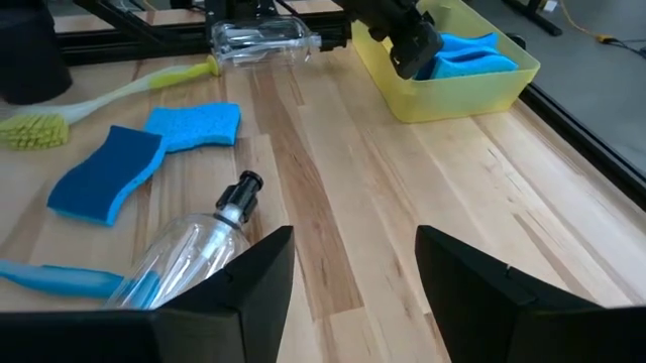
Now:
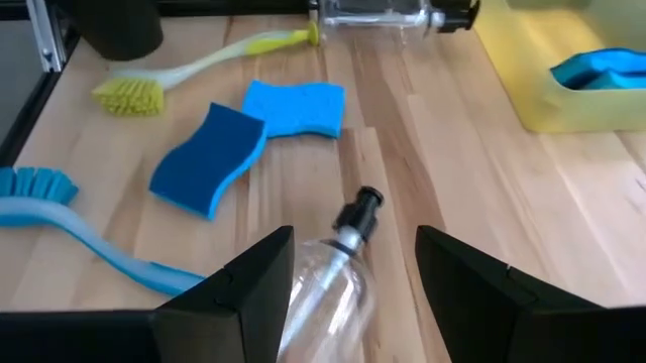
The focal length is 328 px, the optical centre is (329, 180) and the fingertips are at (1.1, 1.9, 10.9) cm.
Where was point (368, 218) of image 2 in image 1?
[249, 196]
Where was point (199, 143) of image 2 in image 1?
[98, 161]
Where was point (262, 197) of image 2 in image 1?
[163, 200]
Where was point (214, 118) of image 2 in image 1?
[114, 138]
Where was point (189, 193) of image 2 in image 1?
[87, 204]
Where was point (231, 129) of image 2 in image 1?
[130, 145]
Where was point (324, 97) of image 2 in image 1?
[220, 113]
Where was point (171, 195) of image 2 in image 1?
[69, 208]
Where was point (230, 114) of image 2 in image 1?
[130, 133]
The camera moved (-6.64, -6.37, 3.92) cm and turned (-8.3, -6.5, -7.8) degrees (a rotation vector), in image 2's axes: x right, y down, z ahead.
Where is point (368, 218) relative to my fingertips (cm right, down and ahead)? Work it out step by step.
Same point in image 1: (249, 196)
Lens distortion: small
Without the rotation = (249, 196) rotated by (8.3, 6.5, 7.8) degrees = (289, 140)
Parallax in x = 289 - 368 = -79 px
Pixels from centre = 289 - 329 = -40 px
Depth = (focal length * move right - pixels from centre * move ahead) / parallax = (328 * (-6.64) - (-40) * 3.92) / (-79) = (-2177.92 - (-156.8)) / (-79) = -2021.12 / (-79) = 25.6 cm
Right of the camera = (x - centre x) * depth / focal length = (368 - 329) * 25.6 / 328 = 3.0 cm
Down from the camera = (y - centre y) * depth / focal length = (218 - 180) * 25.6 / 328 = 3.0 cm
From the fingertips = (right, down, depth) - fingertips = (3.0, 3.0, 25.6) - (1.1, 1.9, 10.9) = (1.9, 1.1, 14.7) cm
Would the fingertips close on that exact spot? no
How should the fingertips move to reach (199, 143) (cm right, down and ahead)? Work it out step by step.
Same point in image 1: (98, 161)
Lens distortion: small
Without the rotation = (98, 161) rotated by (8.3, 6.5, 7.8) degrees = (152, 88)
Parallax in y = 88 - 143 = -55 px
Pixels from centre = 88 - 180 = -92 px
Depth = (focal length * move down - pixels from centre * move ahead) / parallax = (328 * (-6.37) - (-92) * 3.92) / (-55) = (-2089.36 - (-360.64)) / (-55) = -1728.72 / (-55) = 31.4 cm
Right of the camera = (x - centre x) * depth / focal length = (199 - 329) * 31.4 / 328 = -12.4 cm
Down from the camera = (y - centre y) * depth / focal length = (143 - 180) * 31.4 / 328 = -3.5 cm
From the fingertips = (right, down, depth) - fingertips = (-12.4, -3.5, 31.4) - (1.1, 1.9, 10.9) = (-13.5, -5.4, 20.5) cm
Would the fingertips close on that exact spot? no
